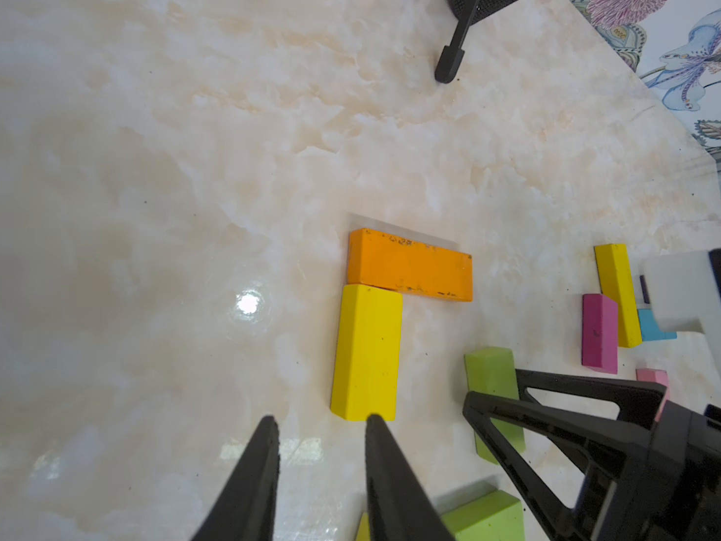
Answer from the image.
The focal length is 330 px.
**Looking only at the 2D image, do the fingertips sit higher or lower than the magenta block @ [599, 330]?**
Lower

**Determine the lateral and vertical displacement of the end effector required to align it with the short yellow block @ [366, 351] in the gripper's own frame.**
Right 21 millimetres and down 27 millimetres

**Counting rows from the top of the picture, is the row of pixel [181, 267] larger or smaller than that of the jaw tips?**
Smaller

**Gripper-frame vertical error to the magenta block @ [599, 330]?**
Down 97 millimetres

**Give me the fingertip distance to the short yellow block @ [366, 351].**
Approximately 70 millimetres

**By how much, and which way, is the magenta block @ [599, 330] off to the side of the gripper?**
Right 235 millimetres

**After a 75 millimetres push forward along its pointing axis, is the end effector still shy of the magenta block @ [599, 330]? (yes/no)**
Yes

